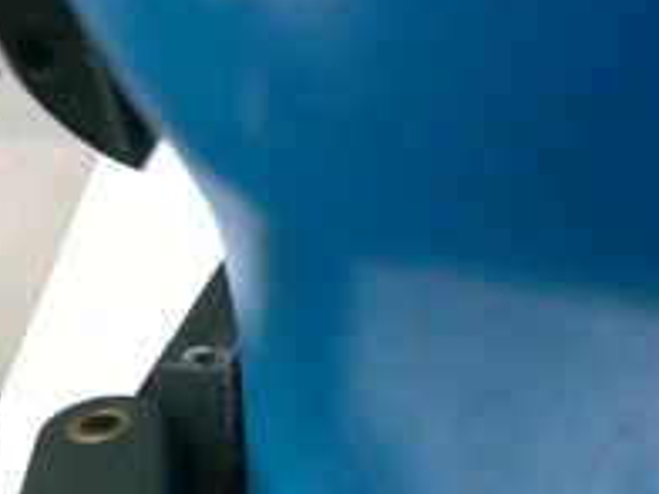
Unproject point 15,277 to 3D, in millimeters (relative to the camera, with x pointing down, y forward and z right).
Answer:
(51, 1261, -520)

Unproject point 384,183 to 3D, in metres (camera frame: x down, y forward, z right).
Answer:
(-0.004, 0.048, 0.004)

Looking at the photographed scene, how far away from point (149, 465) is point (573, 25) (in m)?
0.053

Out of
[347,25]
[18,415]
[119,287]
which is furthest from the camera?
[119,287]

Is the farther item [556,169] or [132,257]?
[132,257]

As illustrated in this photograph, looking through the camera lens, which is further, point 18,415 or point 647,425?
point 18,415

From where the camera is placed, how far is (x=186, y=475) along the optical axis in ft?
0.249

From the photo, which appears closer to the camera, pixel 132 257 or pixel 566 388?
pixel 566 388

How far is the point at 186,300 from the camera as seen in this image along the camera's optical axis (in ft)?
0.861

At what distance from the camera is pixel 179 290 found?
26.6 cm

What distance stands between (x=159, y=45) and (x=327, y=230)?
1.7 cm

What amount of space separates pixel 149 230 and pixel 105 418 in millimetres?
219

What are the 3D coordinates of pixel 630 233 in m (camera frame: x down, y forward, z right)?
(-0.001, 0.047, 0.020)

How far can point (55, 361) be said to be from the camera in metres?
0.242

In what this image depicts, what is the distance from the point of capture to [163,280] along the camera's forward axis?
0.270 m

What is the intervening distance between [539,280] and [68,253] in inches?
10.00

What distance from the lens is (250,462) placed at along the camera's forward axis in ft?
0.254

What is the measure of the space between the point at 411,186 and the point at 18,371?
221mm

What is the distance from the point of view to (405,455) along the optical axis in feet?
0.207

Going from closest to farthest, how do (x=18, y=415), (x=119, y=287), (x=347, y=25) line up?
(x=347, y=25)
(x=18, y=415)
(x=119, y=287)

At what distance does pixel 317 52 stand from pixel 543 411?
0.110ft

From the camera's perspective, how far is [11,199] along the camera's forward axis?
55.44 inches

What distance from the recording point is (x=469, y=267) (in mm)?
50
